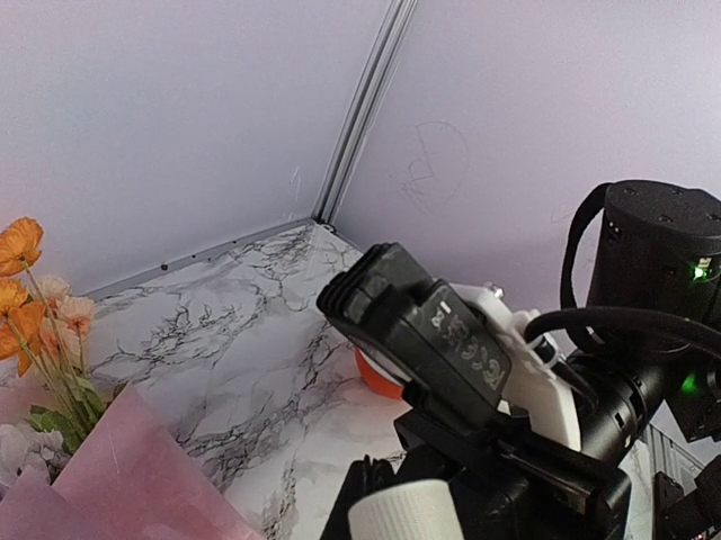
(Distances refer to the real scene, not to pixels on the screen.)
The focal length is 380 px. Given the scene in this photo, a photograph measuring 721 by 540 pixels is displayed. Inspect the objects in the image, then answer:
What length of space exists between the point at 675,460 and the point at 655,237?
0.646m

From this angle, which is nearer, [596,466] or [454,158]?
[596,466]

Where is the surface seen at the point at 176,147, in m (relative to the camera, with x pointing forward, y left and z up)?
(0.375, 0.215, 0.146)

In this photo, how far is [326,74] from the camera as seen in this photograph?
1.673ft

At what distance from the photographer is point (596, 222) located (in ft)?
1.614

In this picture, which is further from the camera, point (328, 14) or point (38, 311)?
point (328, 14)

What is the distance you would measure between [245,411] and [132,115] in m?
0.309

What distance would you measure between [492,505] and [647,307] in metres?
0.089

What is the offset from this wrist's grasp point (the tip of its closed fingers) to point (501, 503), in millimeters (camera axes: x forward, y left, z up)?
(2, -39, -14)

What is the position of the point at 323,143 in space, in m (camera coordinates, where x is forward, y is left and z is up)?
(0.610, 0.074, 0.226)

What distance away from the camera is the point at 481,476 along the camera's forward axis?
0.106 m

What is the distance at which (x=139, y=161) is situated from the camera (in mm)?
342

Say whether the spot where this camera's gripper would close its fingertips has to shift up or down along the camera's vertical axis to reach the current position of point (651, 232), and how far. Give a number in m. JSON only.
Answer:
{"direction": "up", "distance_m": 0.069}

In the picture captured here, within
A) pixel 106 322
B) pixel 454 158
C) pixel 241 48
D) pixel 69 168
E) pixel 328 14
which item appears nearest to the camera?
pixel 69 168

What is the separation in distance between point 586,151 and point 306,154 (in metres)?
0.434

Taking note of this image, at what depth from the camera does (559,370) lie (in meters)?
0.099

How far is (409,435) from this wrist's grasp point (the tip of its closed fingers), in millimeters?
55

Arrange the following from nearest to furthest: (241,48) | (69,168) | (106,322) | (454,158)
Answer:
1. (69,168)
2. (106,322)
3. (241,48)
4. (454,158)

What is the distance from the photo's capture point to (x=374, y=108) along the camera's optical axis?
2.038ft

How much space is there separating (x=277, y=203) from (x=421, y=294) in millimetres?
551

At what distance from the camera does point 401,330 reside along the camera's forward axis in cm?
8.1

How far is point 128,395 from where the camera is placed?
22.2 centimetres

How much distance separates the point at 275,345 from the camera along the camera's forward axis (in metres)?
0.405

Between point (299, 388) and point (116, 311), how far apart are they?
0.218m

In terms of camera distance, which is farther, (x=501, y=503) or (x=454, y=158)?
(x=454, y=158)

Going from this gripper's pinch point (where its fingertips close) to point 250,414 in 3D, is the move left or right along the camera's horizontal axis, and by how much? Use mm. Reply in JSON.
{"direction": "left", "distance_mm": 108}

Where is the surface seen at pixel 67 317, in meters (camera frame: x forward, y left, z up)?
(0.282, 0.285, -0.038)
